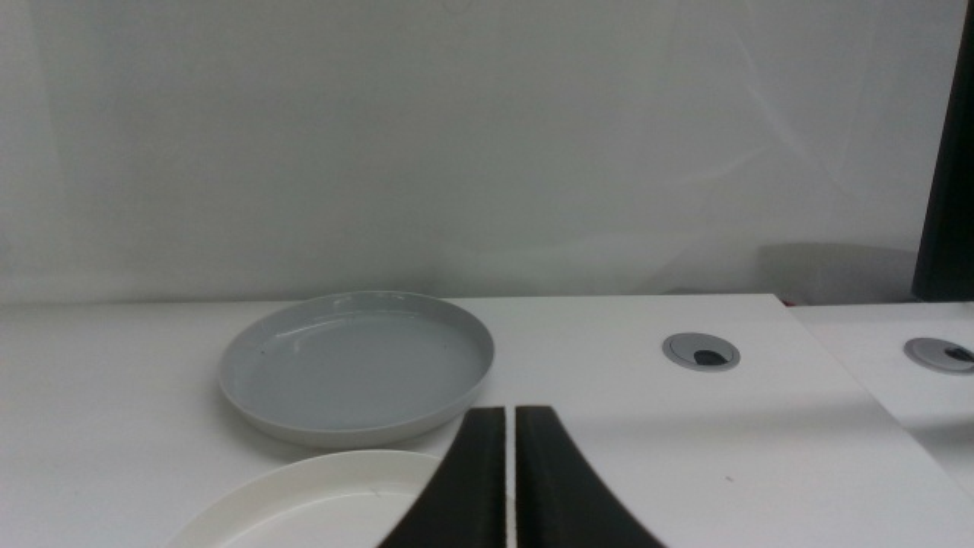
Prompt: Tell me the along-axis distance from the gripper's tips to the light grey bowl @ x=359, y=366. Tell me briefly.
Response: 0.339m along the approach axis.

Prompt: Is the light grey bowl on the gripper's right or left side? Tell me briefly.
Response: Going by the photo, left.

